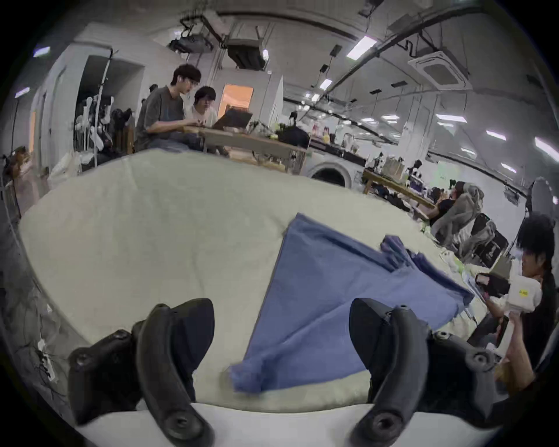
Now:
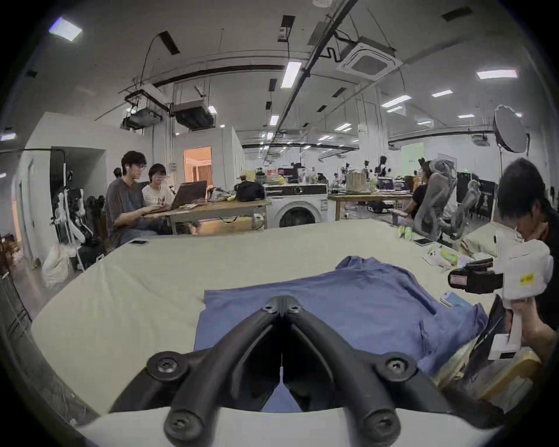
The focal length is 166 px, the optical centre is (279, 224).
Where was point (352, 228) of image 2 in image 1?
[381, 205]
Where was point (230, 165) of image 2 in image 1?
[267, 112]
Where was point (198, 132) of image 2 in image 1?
[245, 71]
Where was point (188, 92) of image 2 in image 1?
[247, 30]
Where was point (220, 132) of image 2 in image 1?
[267, 78]
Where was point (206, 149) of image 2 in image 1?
[248, 90]
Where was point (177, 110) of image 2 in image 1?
[231, 43]
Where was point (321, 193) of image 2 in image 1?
[359, 165]
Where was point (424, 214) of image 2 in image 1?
[441, 225]
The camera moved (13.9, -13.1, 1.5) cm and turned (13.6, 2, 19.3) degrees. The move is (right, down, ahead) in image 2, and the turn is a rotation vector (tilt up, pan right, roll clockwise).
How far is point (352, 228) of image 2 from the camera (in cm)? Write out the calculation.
Match in image 1: (381, 205)
Lens distortion: too large to triangulate
Depth: about 105.2 cm
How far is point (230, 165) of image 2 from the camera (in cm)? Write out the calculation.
Match in image 1: (267, 112)
Lens distortion: too large to triangulate
Depth: about 573.8 cm
